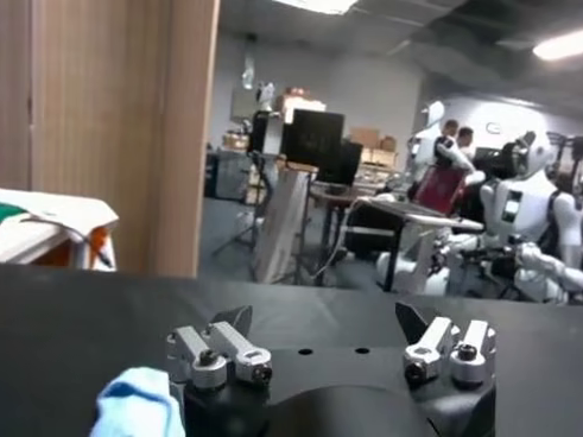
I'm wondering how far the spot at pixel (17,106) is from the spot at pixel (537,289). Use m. approx 2.39 meters
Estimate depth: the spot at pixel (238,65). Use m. About 6.83 meters from the camera.
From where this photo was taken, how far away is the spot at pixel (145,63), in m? I'd say 1.72 meters.
